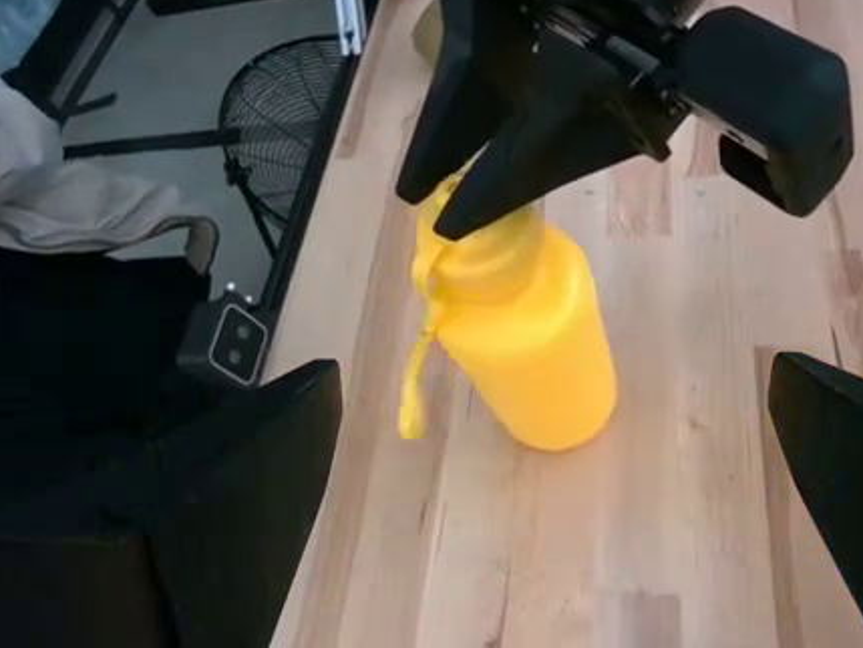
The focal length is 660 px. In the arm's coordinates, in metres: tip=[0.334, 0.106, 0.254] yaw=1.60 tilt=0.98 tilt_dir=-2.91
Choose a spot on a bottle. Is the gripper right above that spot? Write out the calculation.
Bottle: at (501, 278)
Going straight down, the gripper lands at: (681, 602)
Offset right in the image ≈ -0.041 m
Offset up in the image ≈ 0.089 m
Image right, in the arm's axes = (cos(yaw), sin(yaw)) = (cos(1.60), sin(1.60)) = (-0.029, 1.000)
Image up, in the arm's axes = (-sin(yaw), cos(yaw)) = (-1.000, -0.029)
Move = offset right × image right + offset up × image up = -0.041 × (-0.029, 1.000) + 0.089 × (-1.000, -0.029) = (-0.088, -0.044) m
New position = tip + move = (0.334, 0.106) + (-0.088, -0.044) = (0.246, 0.062) m
Length of the move = √((-0.088)² + (-0.044)²) = 0.098 m
Lined up (within 0.02 m)? 0.098 ≥ 0.02, so no
